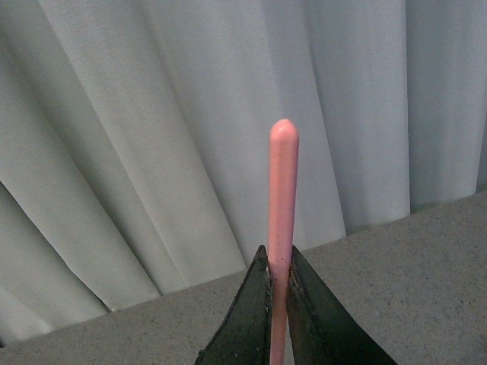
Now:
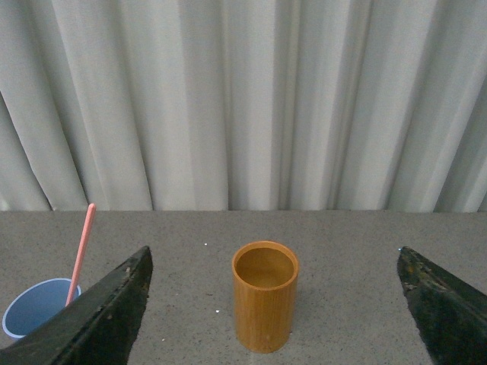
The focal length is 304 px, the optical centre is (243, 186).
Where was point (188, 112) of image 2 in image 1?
[281, 111]
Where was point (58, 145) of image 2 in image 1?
[99, 224]
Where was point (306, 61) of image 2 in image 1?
out of view
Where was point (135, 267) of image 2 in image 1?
on the gripper
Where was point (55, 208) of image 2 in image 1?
[115, 308]
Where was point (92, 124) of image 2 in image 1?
[143, 177]
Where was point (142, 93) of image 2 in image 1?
[200, 108]
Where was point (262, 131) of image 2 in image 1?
[386, 107]
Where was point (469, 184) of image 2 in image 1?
out of view
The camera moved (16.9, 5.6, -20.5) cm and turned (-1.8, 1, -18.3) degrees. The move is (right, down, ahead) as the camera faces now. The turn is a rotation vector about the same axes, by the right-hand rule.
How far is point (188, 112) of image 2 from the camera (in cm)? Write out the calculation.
In image 1: (281, 111)
Lens distortion: small
Without the rotation = (281, 111) rotated by (1.8, -1, 18.3) degrees = (299, 116)
Parallax in x = 299 - 188 = 111 px
Pixels from centre = 299 - 243 = 56 px
Depth = (focal length × move right - pixels from centre × move ahead) / parallax = (304 × 16.9 - 56 × (-20.5)) / 111 = (5137.6 - (-1148)) / 111 = 6285.6 / 111 = 56.6 cm
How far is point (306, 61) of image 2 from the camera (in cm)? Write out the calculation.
In image 1: out of view, so can't triangulate
Depth ≈ 56.5 cm
